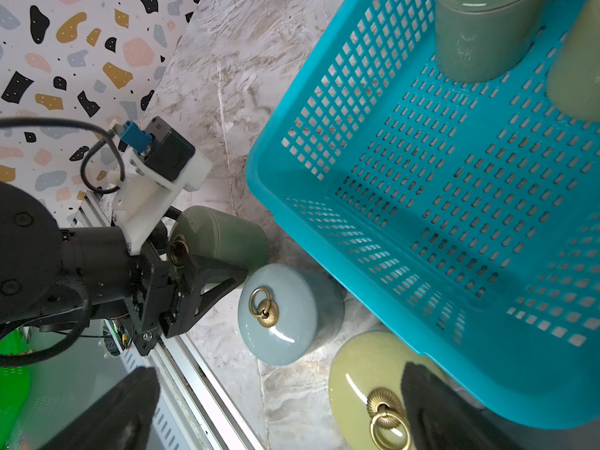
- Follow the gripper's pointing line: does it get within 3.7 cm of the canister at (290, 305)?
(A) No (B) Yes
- A
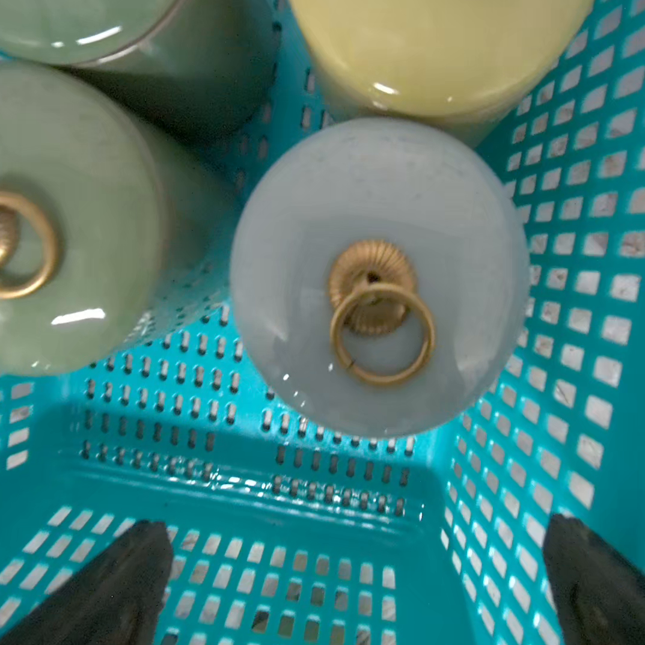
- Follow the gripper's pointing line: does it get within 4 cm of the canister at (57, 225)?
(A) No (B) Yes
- A
